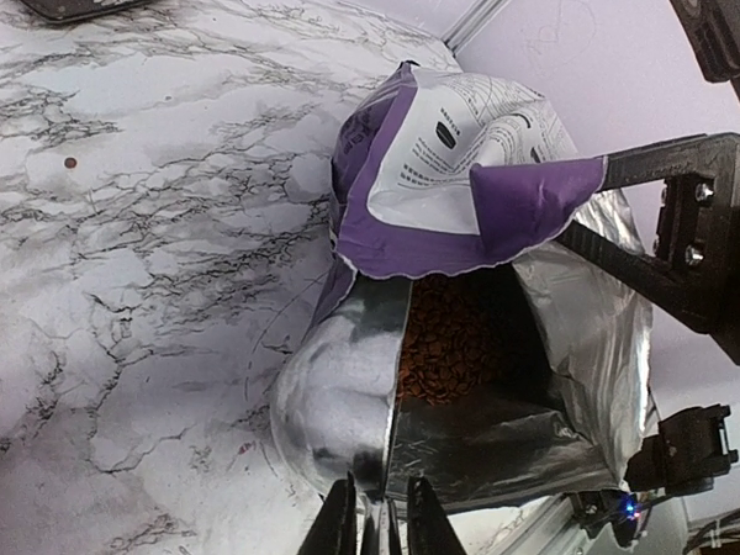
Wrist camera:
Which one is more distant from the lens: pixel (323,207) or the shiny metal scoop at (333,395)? pixel (323,207)
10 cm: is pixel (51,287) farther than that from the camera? Yes
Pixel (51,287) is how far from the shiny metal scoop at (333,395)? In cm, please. 19.7
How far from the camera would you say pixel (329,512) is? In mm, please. 73
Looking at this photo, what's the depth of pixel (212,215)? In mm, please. 274
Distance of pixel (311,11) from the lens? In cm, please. 48.7
